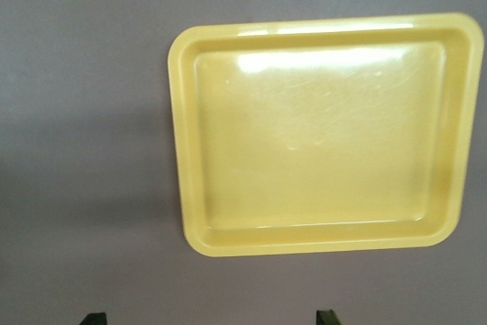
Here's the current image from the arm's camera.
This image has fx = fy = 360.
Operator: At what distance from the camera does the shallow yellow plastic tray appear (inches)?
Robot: About 16.5in.
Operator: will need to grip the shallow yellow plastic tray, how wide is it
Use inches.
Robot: About 13.0in.
